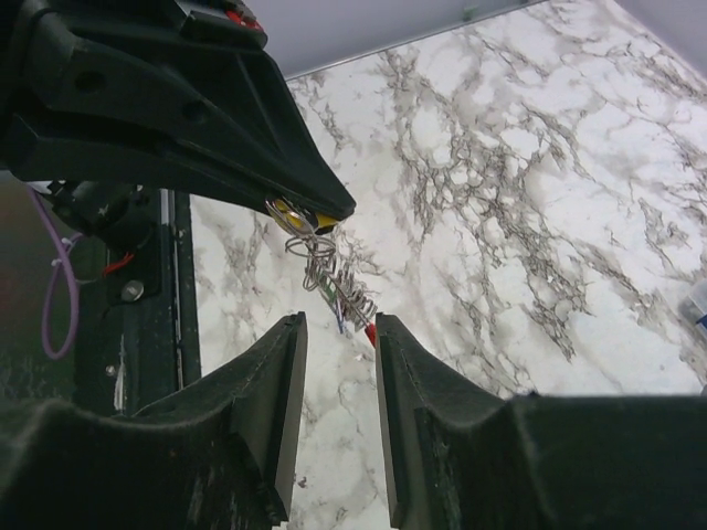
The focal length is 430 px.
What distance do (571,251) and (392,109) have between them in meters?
0.321

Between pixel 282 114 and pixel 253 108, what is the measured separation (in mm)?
21

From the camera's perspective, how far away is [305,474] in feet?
1.362

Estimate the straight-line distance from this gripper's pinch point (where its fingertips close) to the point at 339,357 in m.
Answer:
0.326

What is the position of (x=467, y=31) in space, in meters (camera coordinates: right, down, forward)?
(0.178, -0.381, 0.690)

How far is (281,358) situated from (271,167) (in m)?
0.087

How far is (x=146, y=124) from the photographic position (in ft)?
0.457

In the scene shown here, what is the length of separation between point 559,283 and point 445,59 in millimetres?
404

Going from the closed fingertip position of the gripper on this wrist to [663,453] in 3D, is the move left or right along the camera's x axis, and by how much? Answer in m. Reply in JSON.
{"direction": "right", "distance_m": 0.027}

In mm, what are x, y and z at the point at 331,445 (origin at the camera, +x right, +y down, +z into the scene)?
(-25, 174, 424)

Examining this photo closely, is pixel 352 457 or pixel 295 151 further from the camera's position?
pixel 352 457

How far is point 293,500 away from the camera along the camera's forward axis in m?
0.406

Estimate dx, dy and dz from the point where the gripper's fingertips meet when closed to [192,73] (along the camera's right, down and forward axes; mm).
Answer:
(-56, -92, 11)

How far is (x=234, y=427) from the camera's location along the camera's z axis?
7.0 cm

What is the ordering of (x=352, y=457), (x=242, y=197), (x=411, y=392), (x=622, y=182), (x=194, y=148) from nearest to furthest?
(x=411, y=392)
(x=194, y=148)
(x=242, y=197)
(x=352, y=457)
(x=622, y=182)

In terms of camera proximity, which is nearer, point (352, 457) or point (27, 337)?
point (352, 457)

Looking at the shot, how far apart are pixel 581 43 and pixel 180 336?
694 mm

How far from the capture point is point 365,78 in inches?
26.58

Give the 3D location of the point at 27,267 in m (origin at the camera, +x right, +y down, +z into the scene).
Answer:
(-0.461, -0.001, 0.598)

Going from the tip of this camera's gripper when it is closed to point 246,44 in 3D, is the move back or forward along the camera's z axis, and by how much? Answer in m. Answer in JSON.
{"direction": "forward", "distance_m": 0.031}

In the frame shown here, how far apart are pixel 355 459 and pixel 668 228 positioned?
1.376 feet

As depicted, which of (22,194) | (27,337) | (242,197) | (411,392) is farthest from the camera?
(22,194)

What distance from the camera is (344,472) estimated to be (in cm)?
41.0

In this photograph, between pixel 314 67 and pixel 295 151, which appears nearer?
pixel 295 151

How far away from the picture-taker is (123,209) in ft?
1.724

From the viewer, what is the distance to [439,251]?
507 mm

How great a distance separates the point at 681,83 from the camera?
0.568 meters
